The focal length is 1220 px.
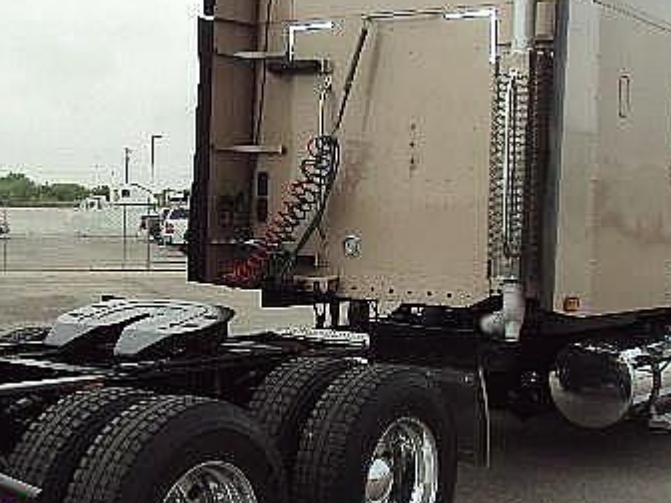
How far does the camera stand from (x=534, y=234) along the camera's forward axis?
6646 mm

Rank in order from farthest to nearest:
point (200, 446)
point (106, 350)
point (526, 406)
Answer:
point (526, 406)
point (106, 350)
point (200, 446)

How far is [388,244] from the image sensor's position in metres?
7.10

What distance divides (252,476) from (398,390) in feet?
3.45

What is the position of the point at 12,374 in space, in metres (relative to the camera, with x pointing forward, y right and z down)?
(5.30, -1.42, 0.54)

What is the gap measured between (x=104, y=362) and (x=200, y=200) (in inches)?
82.7

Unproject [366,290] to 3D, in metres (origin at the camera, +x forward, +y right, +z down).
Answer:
(7.19, 0.18, 0.23)

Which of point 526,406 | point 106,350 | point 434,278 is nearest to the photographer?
point 106,350

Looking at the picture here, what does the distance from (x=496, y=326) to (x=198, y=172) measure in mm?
2060

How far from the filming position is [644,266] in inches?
298

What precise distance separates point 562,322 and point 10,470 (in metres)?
4.27

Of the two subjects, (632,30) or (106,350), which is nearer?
(106,350)

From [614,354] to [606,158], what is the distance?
4.00 ft

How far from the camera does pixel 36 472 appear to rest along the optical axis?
3.95 metres

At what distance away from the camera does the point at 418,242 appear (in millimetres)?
6974

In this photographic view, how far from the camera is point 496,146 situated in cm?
658

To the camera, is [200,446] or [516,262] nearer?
[200,446]

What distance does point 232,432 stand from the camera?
169 inches

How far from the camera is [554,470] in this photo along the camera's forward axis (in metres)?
7.88

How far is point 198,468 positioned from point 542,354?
427 cm

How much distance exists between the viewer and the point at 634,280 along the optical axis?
745 centimetres

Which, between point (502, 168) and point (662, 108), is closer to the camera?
point (502, 168)

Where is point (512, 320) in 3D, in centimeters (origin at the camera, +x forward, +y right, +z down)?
(655, 94, 37)
